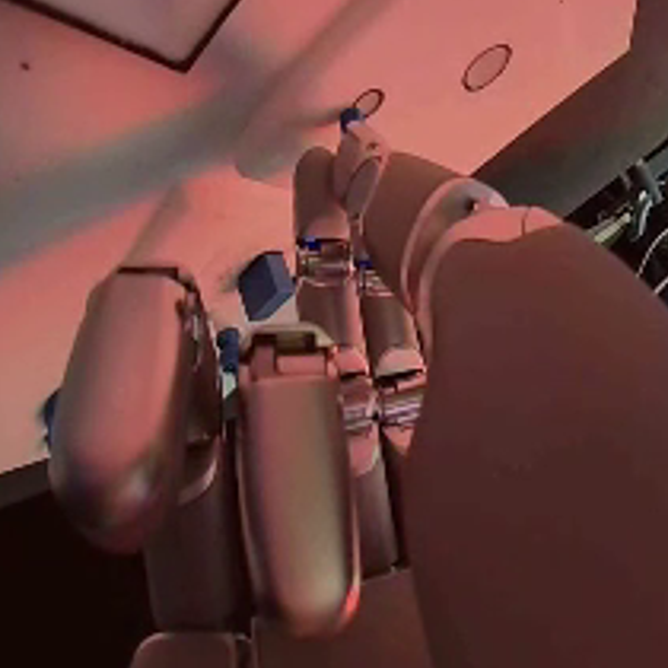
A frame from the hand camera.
> Quick sanity check: the board near (132, 186) more than 200mm out from the camera?
nope
> How far away from the viewer does the peg near (262, 291) sit?
190mm
> how far past the spot at pixel (278, 52) is the spot at pixel (163, 182), depth-wise
21mm
> Depth-wise, the spot at pixel (109, 201) or the spot at pixel (198, 236): which comes first?
the spot at pixel (109, 201)
> depth from camera for the spot at pixel (345, 68)
118mm
> Checking: how far is the spot at pixel (182, 147) from my camera right now?
121mm
> depth of the spot at pixel (306, 42)
108mm
